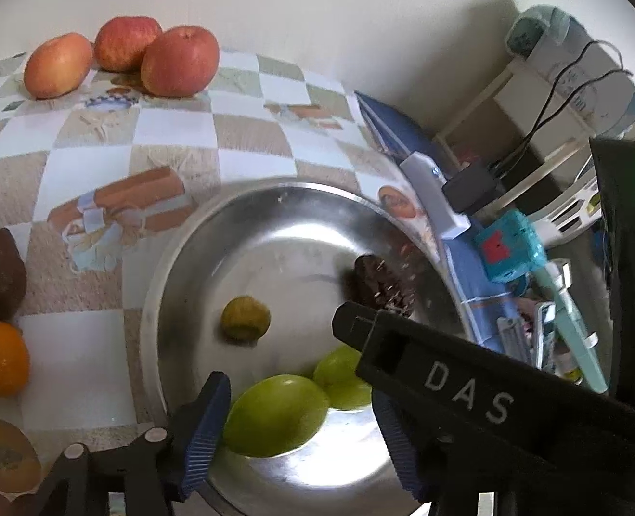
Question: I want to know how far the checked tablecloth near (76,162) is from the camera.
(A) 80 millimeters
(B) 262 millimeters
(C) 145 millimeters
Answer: (C)

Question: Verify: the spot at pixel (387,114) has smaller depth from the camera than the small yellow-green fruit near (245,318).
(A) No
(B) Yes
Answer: (A)

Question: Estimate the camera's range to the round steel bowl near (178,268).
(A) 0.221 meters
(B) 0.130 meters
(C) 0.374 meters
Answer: (B)

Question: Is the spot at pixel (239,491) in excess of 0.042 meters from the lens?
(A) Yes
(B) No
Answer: (A)

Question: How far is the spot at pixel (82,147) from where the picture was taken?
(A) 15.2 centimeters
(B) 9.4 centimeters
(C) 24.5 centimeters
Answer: (A)

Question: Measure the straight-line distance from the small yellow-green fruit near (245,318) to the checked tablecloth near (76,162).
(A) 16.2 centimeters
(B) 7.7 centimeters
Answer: (A)

